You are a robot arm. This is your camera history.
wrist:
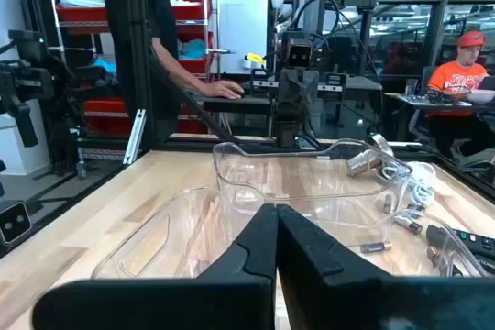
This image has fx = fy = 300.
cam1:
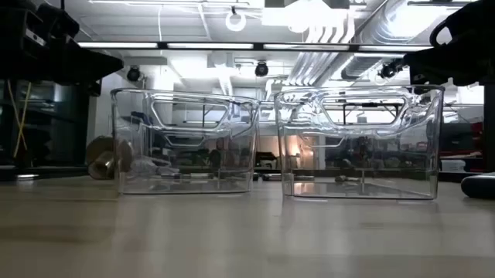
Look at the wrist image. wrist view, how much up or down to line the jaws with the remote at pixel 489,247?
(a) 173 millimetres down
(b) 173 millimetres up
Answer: a
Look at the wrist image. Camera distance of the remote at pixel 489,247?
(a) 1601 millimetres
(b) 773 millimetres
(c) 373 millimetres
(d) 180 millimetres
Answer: c
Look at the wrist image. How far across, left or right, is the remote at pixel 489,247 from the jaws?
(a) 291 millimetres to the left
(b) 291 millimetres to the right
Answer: b
